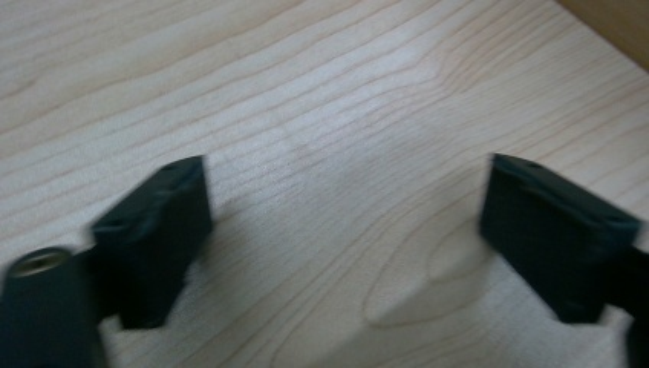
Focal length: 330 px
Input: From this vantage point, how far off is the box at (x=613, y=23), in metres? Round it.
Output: 0.13 m
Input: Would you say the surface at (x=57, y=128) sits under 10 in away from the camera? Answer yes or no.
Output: Yes
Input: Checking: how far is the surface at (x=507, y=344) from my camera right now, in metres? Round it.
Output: 0.09 m
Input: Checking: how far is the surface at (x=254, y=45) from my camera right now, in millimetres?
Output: 127 mm
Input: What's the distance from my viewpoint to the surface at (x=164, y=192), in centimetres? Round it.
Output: 7 cm
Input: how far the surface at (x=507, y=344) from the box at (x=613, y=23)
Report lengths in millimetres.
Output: 126 mm
